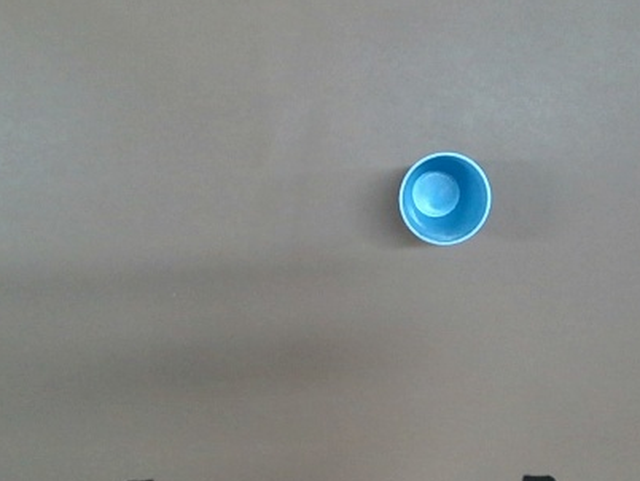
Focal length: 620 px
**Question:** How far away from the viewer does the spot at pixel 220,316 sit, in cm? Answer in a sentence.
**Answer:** The spot at pixel 220,316 is at a depth of 66.7 cm.

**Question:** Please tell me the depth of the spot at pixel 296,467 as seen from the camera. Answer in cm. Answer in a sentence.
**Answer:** The distance from the camera to the spot at pixel 296,467 is 67.9 cm.

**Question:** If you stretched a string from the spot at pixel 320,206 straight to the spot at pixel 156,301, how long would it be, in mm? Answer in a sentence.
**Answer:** The distance of the spot at pixel 320,206 from the spot at pixel 156,301 is about 204 mm.

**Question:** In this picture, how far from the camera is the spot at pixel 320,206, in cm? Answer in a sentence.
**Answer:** The spot at pixel 320,206 sits 64.0 cm from the camera.

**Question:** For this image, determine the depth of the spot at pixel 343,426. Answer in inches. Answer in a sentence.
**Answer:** The estimated depth of the spot at pixel 343,426 from the camera is 26.3 in.

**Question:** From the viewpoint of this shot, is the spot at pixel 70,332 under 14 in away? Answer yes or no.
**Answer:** no

